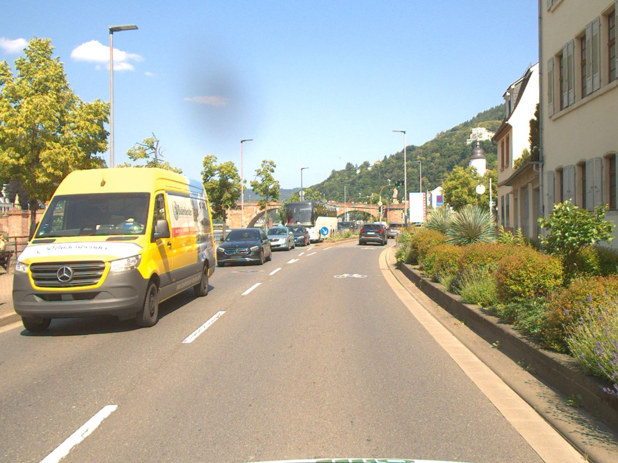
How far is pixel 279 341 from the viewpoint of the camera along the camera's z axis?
839 cm

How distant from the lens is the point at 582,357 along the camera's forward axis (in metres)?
4.85

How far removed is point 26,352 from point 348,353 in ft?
14.4

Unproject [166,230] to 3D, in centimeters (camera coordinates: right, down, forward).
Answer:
(-237, -1, 1051)

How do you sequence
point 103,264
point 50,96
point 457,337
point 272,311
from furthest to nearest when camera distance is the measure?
point 50,96
point 272,311
point 103,264
point 457,337

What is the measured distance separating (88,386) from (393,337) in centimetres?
396

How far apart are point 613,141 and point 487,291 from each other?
31.3 feet

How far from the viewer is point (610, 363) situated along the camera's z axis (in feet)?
14.4

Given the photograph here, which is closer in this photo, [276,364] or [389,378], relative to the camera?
[389,378]

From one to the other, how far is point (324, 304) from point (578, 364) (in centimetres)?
732

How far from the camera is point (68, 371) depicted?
7084 millimetres

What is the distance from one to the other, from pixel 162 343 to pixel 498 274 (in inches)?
181

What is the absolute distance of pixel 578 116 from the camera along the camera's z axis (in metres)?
19.1

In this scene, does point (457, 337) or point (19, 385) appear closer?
point (19, 385)

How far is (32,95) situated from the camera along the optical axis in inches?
875

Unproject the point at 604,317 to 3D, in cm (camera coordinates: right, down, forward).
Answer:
(244, 68, 506)

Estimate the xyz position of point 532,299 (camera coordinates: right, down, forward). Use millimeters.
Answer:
(2734, 800, 7525)

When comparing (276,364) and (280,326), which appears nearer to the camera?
(276,364)

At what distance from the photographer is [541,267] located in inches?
307

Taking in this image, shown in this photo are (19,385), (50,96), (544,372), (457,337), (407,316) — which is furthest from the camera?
(50,96)

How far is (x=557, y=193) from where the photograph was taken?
21517 millimetres

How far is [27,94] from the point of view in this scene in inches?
873

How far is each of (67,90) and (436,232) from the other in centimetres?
1480
